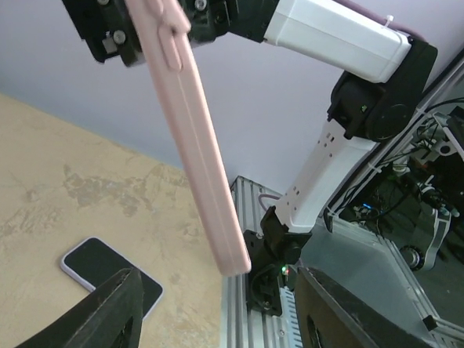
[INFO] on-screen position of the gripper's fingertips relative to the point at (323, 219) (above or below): below
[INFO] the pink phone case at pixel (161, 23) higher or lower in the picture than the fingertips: higher
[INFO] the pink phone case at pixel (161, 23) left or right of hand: left
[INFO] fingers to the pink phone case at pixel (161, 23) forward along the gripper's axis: 0.5 inches
